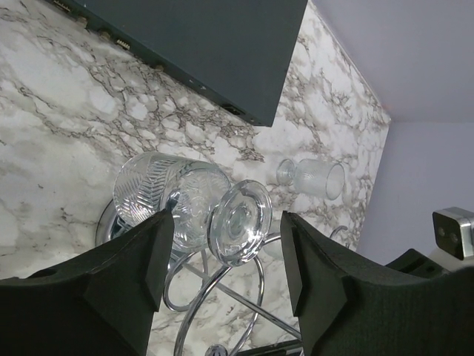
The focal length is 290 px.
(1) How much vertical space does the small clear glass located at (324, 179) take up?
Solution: Its top is 11.5 centimeters up.
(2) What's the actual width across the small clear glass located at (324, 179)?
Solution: The small clear glass located at (324, 179): about 6.4 centimeters.
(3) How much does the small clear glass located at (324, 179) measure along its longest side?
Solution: About 13.1 centimeters.
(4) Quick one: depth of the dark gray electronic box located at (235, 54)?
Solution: Depth: 40.6 centimeters.
